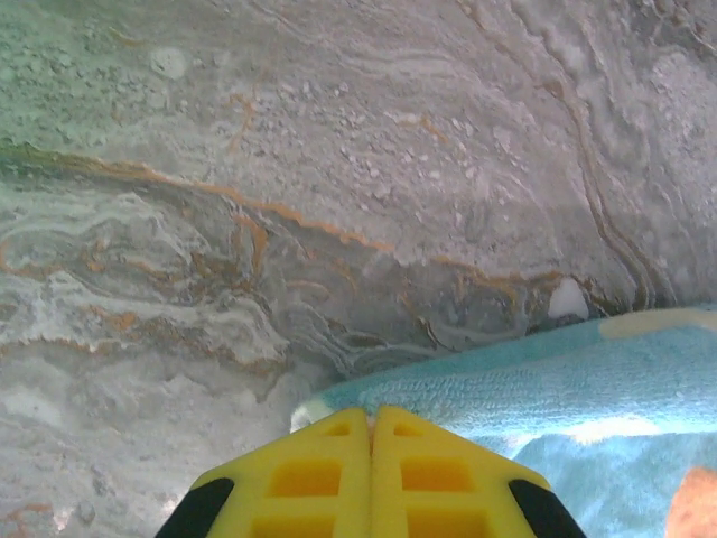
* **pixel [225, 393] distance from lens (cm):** 15.0
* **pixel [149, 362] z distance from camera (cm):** 14.2
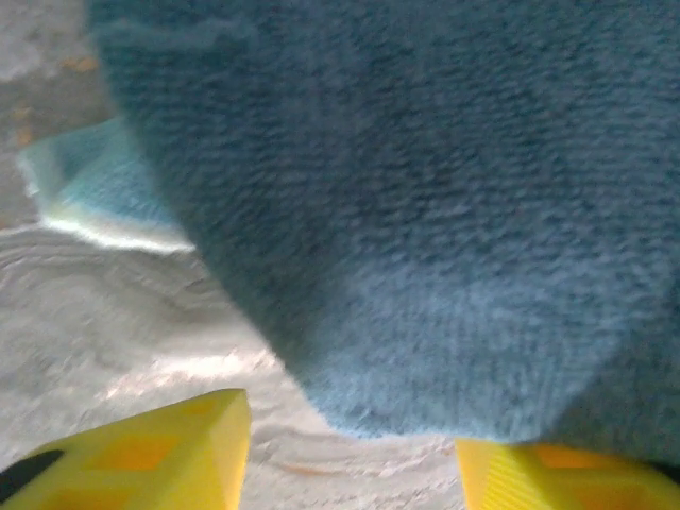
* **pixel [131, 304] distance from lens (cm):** 10.5
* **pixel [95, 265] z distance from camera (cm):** 10.0
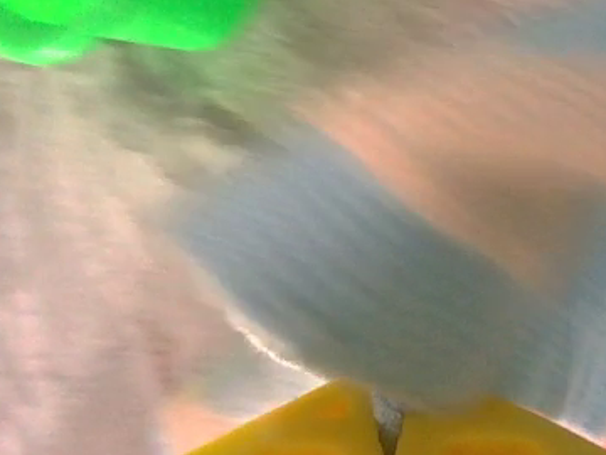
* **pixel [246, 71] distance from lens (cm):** 33.1
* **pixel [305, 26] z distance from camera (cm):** 31.3
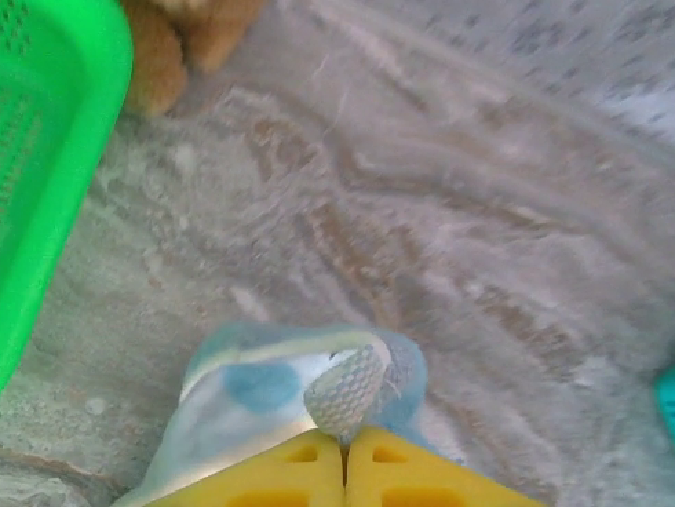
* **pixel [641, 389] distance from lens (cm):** 49.6
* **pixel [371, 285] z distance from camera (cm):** 41.1
